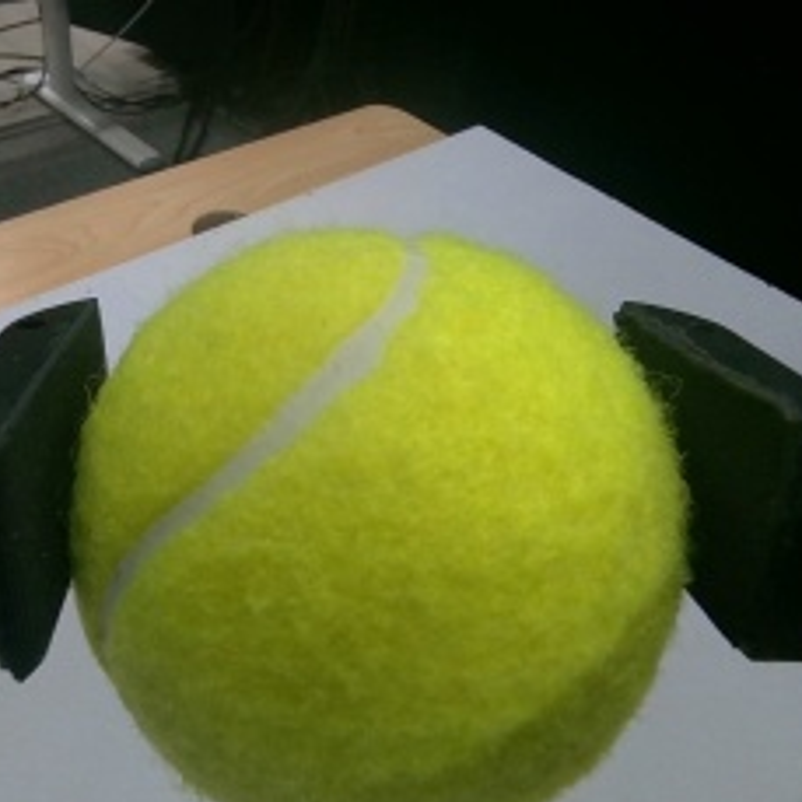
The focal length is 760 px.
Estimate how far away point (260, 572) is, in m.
0.070
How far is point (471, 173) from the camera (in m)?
0.566
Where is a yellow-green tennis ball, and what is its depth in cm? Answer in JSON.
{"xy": [376, 516], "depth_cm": 6.9}
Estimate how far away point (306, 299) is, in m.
0.079
